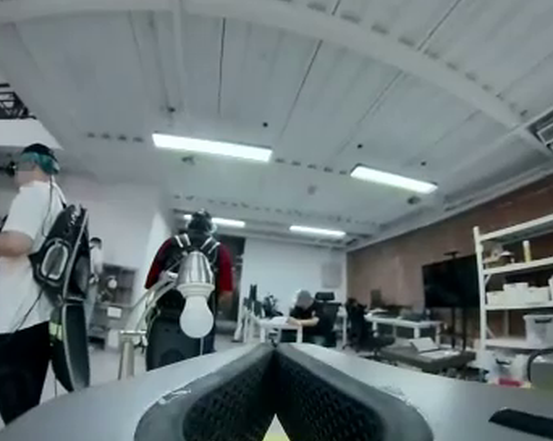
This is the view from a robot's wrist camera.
**Tell me the distance from the camera to the surface at (301, 333). Roughly is fine.**
3.1 meters

**What's the camera's distance to the surface at (453, 218)? Roughly is fine.**
3.8 meters

**What's the camera's distance to the surface at (68, 92)? Roughly is fine.**
2.0 meters

**Which is farther out, the surface at (110, 354) or the surface at (489, 184)?**
The surface at (489, 184)

**Find the distance between the surface at (261, 281) and the surface at (489, 184). Roughly is fine.**
4.6 meters

**Pick the farther one: the surface at (261, 281) or the surface at (335, 105).**
The surface at (261, 281)

**What's the length of the vector from the surface at (68, 92) to the surface at (110, 354)? Roughly is fine.**
3.4 meters

